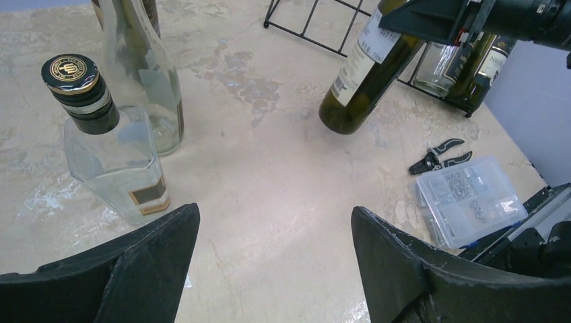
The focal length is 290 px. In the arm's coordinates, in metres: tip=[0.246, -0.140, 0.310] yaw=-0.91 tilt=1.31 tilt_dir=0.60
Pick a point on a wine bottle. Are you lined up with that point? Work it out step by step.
Wine bottle: at (385, 50)
Spot straight below the gripper: (228, 272)
Offset right in the picture ≈ 0.147 m
Offset up in the picture ≈ 0.238 m
Picture right, in the arm's axes = (cos(yaw), sin(yaw)) = (cos(-0.91), sin(-0.91)) = (0.614, -0.790)
Picture up, in the arm's axes = (-sin(yaw), cos(yaw)) = (0.790, 0.614)
Move = offset right × picture right + offset up × picture up = 0.147 × (0.614, -0.790) + 0.238 × (0.790, 0.614) = (0.278, 0.030) m
Goal = tip + move = (0.246, -0.140) + (0.278, 0.030) = (0.524, -0.110) m
Length of the move = √(0.278² + 0.030²) = 0.280 m
Lined up (within 0.02 m)? 0.280 ≥ 0.02, so no
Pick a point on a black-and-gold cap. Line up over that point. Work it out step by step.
Black-and-gold cap: at (74, 81)
Spot straight below the gripper: (228, 272)
Offset right in the picture ≈ -0.120 m
Offset up in the picture ≈ 0.073 m
Picture right, in the arm's axes = (cos(yaw), sin(yaw)) = (cos(-0.91), sin(-0.91)) = (0.614, -0.790)
Picture up, in the arm's axes = (-sin(yaw), cos(yaw)) = (0.790, 0.614)
Move = offset right × picture right + offset up × picture up = -0.120 × (0.614, -0.790) + 0.073 × (0.790, 0.614) = (-0.016, 0.140) m
Goal = tip + move = (0.246, -0.140) + (-0.016, 0.140) = (0.230, 0.000) m
Length of the move = √((-0.016)² + 0.140²) = 0.141 m
Lined up before moving (within 0.02 m)? 0.141 ≥ 0.02, so no
